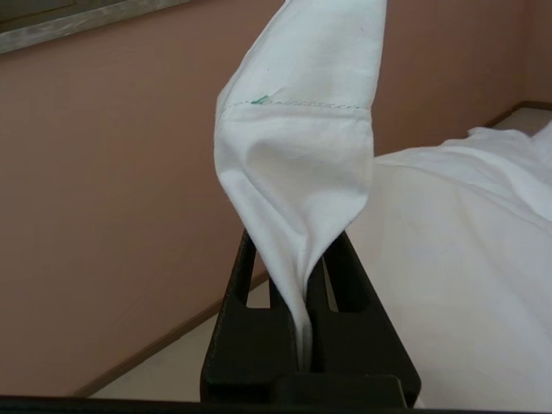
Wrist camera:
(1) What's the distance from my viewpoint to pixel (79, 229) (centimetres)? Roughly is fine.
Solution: roughly 100 cm
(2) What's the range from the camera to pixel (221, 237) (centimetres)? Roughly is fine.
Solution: roughly 129 cm
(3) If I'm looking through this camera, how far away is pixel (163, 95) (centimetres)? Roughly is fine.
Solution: roughly 102 cm
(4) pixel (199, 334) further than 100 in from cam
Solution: no
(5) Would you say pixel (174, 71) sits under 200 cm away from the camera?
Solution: yes
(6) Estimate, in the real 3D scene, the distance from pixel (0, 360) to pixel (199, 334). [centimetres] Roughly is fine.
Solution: roughly 57 cm
